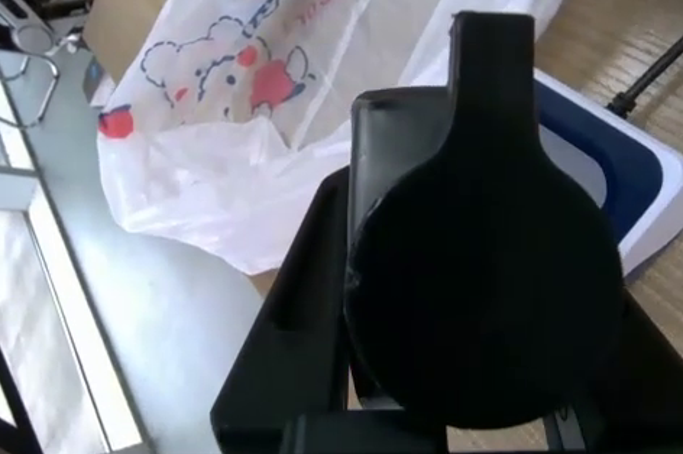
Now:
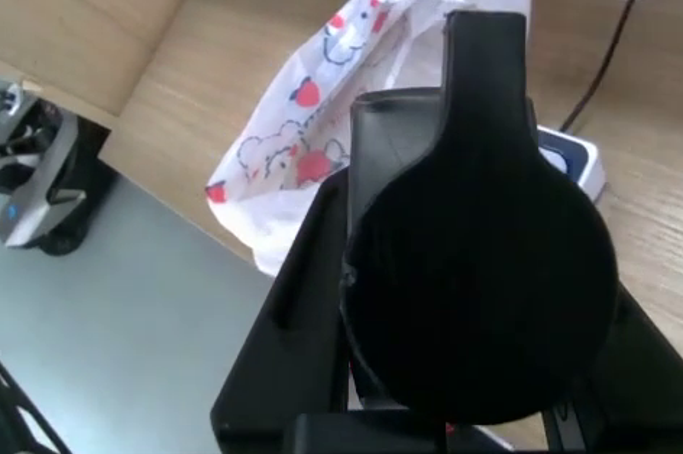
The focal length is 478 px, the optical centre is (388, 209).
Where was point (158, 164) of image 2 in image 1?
[125, 54]
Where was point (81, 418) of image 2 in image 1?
[160, 272]
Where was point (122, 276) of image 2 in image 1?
hidden
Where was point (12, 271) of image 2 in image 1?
hidden
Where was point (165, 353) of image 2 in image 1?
hidden
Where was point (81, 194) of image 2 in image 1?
hidden
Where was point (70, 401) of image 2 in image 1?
[152, 255]
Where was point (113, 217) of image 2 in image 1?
hidden
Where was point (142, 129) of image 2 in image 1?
[116, 5]
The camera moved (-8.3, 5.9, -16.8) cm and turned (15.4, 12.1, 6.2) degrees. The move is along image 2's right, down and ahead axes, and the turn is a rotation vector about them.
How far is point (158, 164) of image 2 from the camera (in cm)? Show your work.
In image 1: (125, 54)
Lens distortion: small
With the camera's turn undone = (125, 54) rotated by (-15.4, -12.1, -6.2) degrees = (-20, 212)
Disparity in x = -20 - 158 = -178 px
Pixels from centre = -20 - 388 = -408 px
Depth = (focal length * move right - pixels from centre * move ahead) / disparity = (478 * (-8.3) - (-408) * (-16.8)) / (-178) = (-3967.4 - 6854.4) / (-178) = -10821.8 / (-178) = 60.8 cm
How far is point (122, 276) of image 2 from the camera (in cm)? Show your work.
In image 1: hidden, so can't triangulate
Depth by eye ≈ 160.0 cm
